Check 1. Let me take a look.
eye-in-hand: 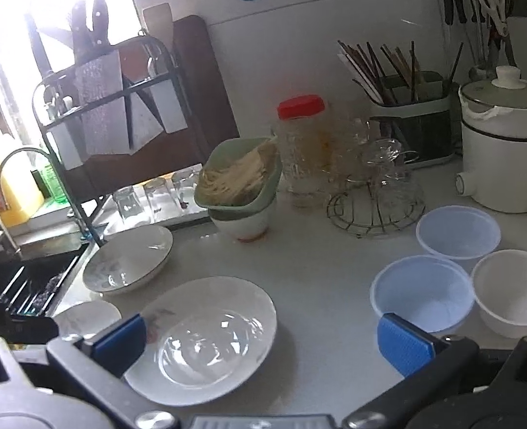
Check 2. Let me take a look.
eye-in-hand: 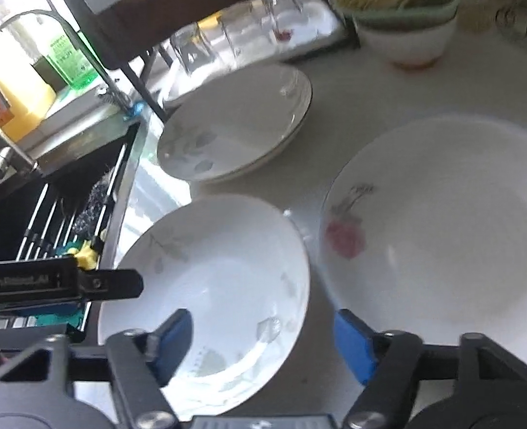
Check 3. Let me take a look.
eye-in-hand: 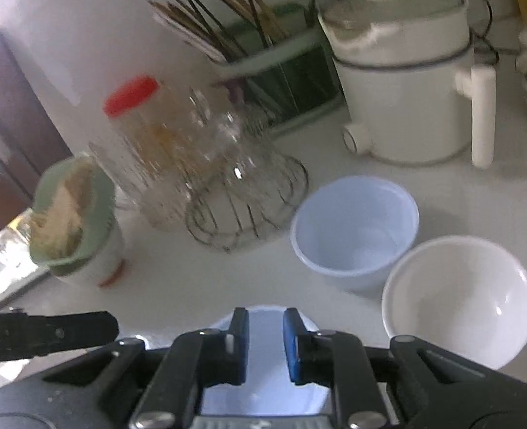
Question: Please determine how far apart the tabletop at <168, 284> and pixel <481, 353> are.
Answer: roughly 33.9 cm

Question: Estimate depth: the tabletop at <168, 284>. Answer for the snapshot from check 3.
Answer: roughly 41.3 cm

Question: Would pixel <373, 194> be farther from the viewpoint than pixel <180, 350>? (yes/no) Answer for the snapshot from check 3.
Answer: yes

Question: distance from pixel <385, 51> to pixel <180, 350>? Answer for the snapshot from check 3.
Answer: roughly 32.7 cm

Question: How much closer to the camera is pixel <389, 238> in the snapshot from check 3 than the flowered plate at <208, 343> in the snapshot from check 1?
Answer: 8.5 cm

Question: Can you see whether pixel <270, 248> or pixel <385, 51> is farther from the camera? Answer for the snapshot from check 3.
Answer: pixel <270, 248>

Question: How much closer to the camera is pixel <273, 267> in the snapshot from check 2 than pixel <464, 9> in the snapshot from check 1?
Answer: 27.2 cm

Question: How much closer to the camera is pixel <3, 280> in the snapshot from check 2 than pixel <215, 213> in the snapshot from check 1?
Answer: 41.4 cm

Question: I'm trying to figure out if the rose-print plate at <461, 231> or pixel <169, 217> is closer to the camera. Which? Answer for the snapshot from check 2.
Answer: the rose-print plate at <461, 231>

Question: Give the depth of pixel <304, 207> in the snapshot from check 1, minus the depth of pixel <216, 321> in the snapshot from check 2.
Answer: 37.5 cm

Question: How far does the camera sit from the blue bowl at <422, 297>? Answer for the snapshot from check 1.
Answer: roughly 39.6 cm

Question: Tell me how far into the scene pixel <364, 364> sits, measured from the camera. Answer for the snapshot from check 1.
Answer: roughly 35.3 cm

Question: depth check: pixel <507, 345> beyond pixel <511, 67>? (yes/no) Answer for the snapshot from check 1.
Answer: no

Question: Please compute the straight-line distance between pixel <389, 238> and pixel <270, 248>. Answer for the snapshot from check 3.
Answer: roughly 13.0 cm

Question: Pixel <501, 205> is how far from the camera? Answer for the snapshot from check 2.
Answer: roughly 22.6 cm

